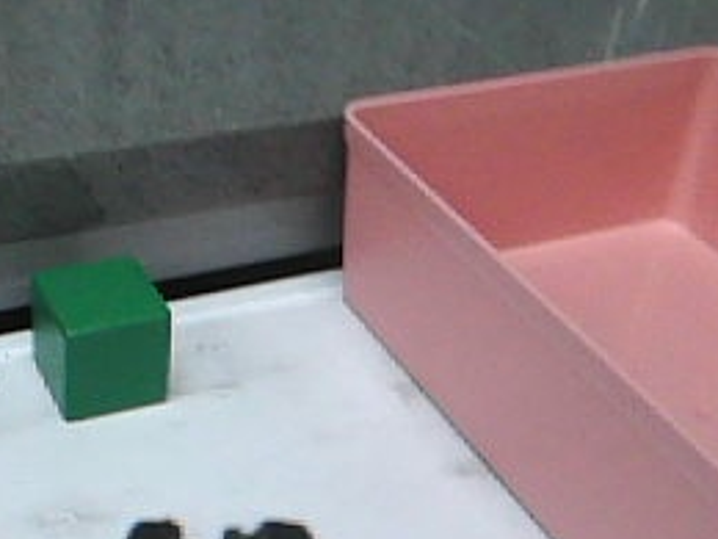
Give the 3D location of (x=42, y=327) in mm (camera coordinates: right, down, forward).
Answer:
(-140, 26, 589)

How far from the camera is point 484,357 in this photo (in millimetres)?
572

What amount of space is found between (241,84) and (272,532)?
56.3 cm

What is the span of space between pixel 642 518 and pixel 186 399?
209mm

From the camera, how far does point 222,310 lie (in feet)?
2.19

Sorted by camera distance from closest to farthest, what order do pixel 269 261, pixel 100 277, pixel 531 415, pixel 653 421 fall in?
1. pixel 653 421
2. pixel 531 415
3. pixel 100 277
4. pixel 269 261

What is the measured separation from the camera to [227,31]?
71.8cm

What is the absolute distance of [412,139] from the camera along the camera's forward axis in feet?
2.18

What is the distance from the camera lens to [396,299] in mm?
633

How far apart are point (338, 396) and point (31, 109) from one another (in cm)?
19.4

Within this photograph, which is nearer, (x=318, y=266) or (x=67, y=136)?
(x=67, y=136)

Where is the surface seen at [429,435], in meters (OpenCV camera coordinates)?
(0.031, 0.074, 0.607)

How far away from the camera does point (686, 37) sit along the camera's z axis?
79.3cm

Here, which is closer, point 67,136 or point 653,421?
point 653,421

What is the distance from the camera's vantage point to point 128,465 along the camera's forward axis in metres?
0.56

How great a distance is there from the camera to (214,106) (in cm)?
64.3

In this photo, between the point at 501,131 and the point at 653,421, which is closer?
the point at 653,421

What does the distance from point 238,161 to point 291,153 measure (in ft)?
0.09

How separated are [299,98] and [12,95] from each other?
0.454 ft

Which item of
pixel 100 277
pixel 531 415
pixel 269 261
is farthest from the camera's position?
pixel 269 261

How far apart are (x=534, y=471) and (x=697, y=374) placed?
5.91 inches

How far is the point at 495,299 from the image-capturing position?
0.56 meters

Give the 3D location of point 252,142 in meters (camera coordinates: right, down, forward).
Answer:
(-0.050, -0.060, 0.634)
